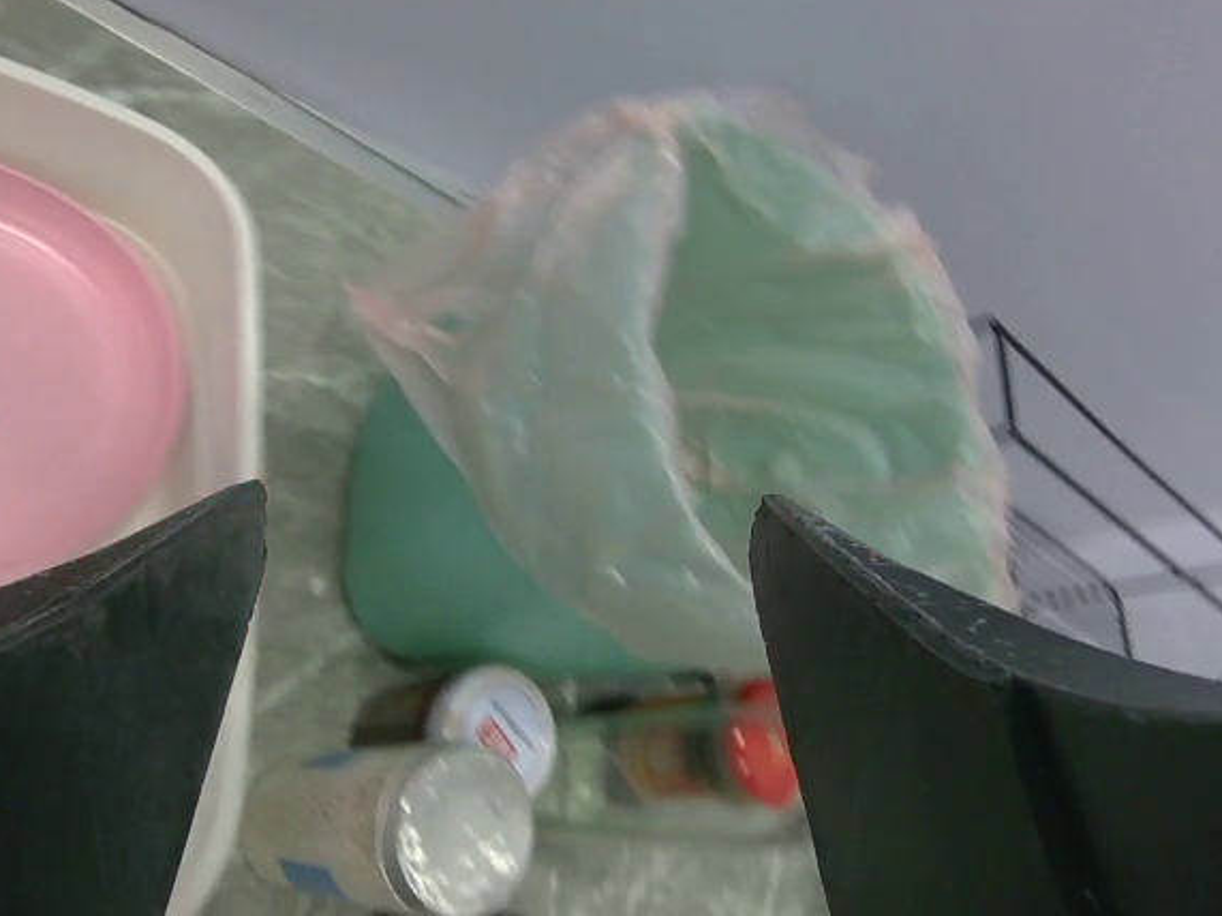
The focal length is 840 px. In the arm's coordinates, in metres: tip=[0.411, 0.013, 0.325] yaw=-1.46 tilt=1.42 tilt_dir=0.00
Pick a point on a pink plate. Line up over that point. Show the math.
Pink plate: pixel (24, 397)
Going straight down, the gripper lands at: (98, 712)
Offset right in the image ≈ -0.067 m
Offset up in the image ≈ 0.130 m
Image right, in the arm's axes = (cos(yaw), sin(yaw)) = (cos(-1.46), sin(-1.46)) = (0.111, -0.994)
Image up, in the arm's axes = (-sin(yaw), cos(yaw)) = (0.994, 0.111)
Move = offset right · image right + offset up · image up = -0.067 · (0.111, -0.994) + 0.130 · (0.994, 0.111) = (0.122, 0.081) m
Target = tip + move = (0.411, 0.013) + (0.122, 0.081) = (0.533, 0.094) m
Length of the move = √(0.122² + 0.081²) = 0.146 m
Lined up to begin with (within 0.02 m)? 0.146 ≥ 0.02, so no
